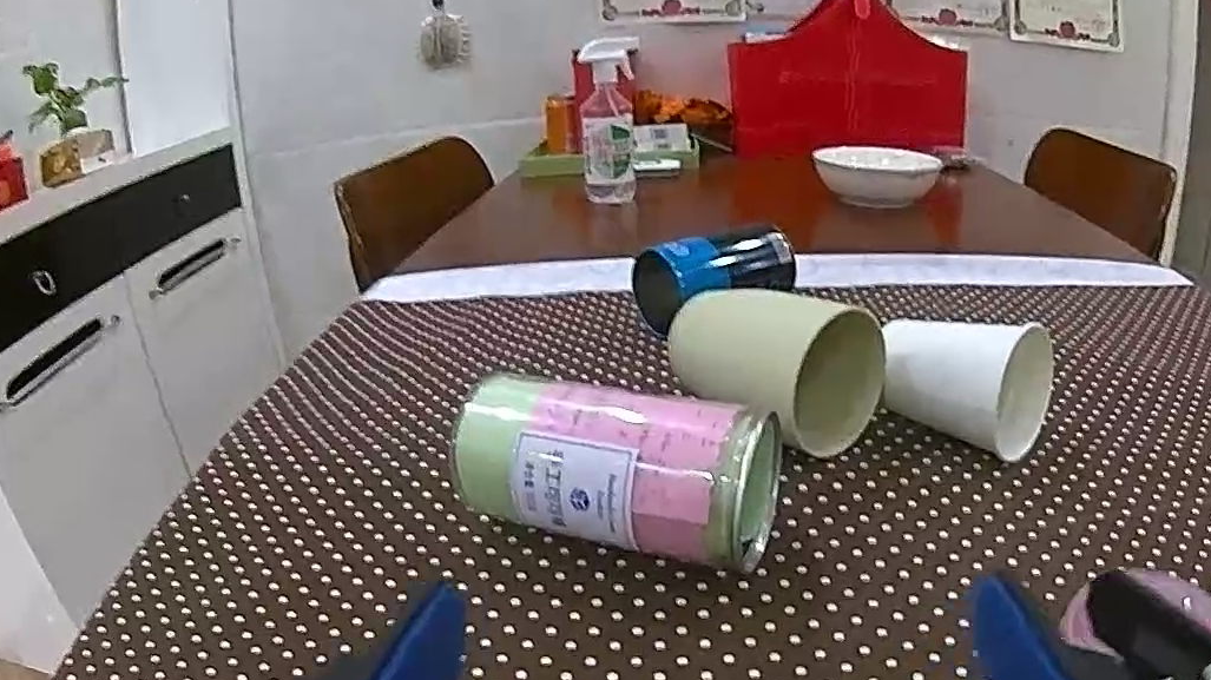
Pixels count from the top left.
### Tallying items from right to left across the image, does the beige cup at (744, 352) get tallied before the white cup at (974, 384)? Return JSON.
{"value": "no"}

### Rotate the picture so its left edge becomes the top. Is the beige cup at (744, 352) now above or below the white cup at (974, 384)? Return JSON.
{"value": "above"}

